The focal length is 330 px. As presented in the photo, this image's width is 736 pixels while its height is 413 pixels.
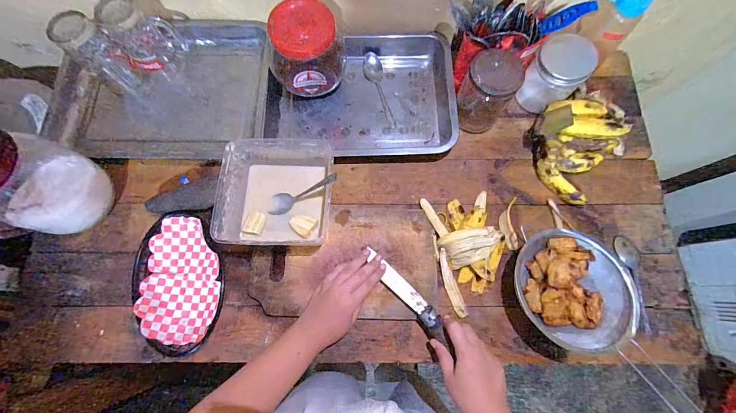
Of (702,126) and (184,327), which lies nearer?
(184,327)

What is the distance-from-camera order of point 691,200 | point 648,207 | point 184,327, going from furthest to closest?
point 691,200 → point 648,207 → point 184,327

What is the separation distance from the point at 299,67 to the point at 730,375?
65.36 inches

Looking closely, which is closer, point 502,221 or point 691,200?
point 502,221

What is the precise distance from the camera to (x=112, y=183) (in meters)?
0.554

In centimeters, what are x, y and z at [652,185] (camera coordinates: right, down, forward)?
(50.1, -3.8, 57.4)

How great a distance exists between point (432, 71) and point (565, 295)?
1.484ft

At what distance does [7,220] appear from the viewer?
1.511 feet

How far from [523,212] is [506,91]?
20.8cm

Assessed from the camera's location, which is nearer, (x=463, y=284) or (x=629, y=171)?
(x=463, y=284)

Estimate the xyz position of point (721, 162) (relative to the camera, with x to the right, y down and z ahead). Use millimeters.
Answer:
(1147, -144, 1056)

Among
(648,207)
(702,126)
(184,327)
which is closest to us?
(184,327)

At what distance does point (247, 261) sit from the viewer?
1.748 ft

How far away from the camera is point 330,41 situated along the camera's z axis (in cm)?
52.7

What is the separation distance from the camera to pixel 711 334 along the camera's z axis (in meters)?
1.188

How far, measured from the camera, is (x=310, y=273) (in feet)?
1.722

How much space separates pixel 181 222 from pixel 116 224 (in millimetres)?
112

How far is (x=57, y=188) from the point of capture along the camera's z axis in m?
0.498

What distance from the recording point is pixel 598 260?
497mm

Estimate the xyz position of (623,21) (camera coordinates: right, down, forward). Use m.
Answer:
(0.383, -0.278, 0.489)

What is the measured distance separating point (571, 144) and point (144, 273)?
2.429 feet

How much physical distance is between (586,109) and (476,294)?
37.1cm

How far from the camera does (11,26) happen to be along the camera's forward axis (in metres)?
0.792
